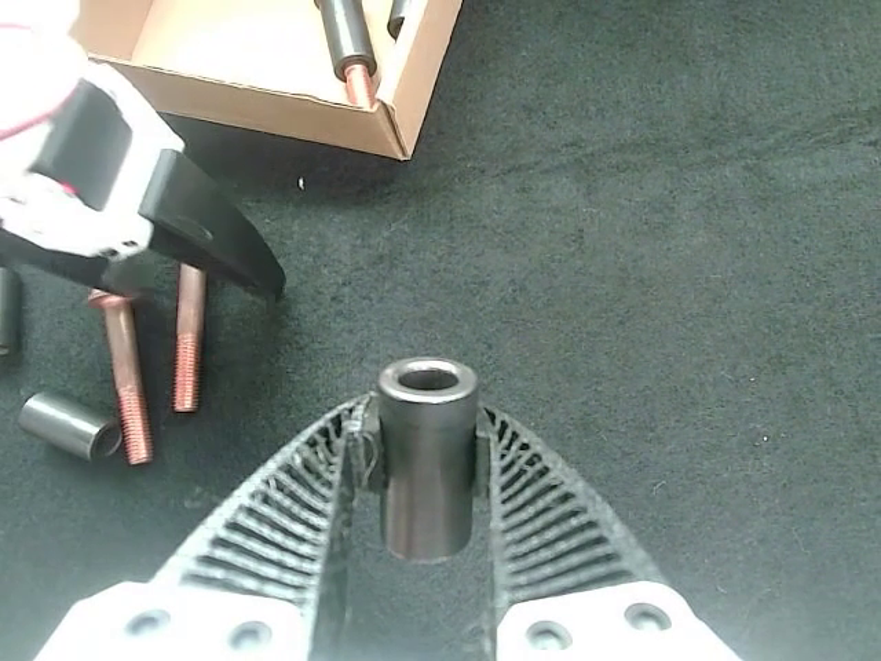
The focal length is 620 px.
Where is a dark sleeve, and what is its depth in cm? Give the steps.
Location: (427, 474)
Opposite edges: (428, 357), (428, 562)
Size in pixels = 562 - 357 = 205 px
Real size ~ 4.2 cm
Distance from the camera = focal length * real size / size in pixels = 620 * 4.2 / 205 = 12.7 cm
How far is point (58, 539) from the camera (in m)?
0.245
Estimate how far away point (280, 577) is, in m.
0.084
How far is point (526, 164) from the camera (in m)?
0.252
